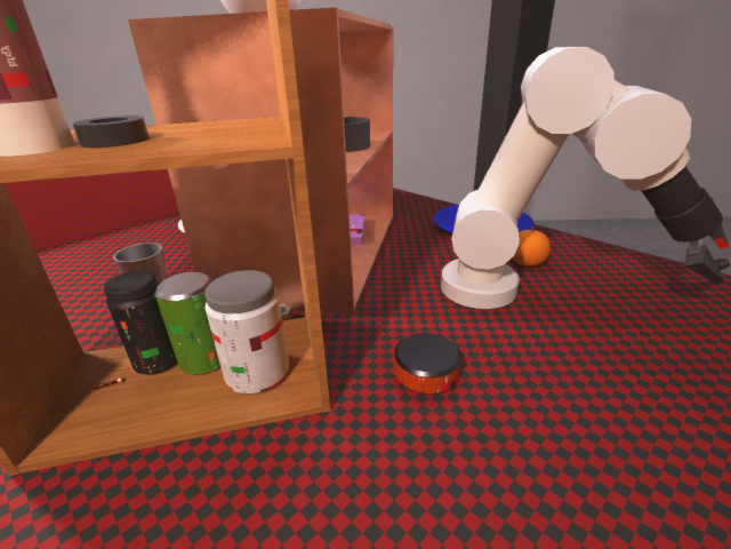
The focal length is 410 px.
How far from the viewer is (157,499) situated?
394 mm

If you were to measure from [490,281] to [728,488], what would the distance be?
1.196 ft

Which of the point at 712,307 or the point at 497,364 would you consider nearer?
the point at 497,364

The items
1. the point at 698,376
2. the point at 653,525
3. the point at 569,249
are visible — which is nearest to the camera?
the point at 653,525

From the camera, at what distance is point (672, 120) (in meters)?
0.459

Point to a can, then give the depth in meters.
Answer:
(427, 363), 0.500 meters

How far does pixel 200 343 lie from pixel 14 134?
0.278 metres

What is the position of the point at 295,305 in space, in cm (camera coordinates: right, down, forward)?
(-11.6, 5.2, 67.2)

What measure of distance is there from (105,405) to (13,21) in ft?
1.304

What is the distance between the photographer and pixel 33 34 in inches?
13.07

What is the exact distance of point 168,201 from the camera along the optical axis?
3.583ft

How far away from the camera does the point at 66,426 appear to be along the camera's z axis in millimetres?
465

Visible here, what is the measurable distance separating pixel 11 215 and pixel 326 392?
0.416 metres

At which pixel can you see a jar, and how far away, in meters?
[139, 321], 0.492 meters

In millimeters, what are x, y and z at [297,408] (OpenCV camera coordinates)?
(-80, 157, 476)

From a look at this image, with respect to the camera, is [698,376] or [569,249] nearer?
[698,376]

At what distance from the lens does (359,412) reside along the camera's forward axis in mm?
480

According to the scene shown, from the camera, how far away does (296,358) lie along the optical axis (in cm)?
55.4

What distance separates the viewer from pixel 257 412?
0.474 metres
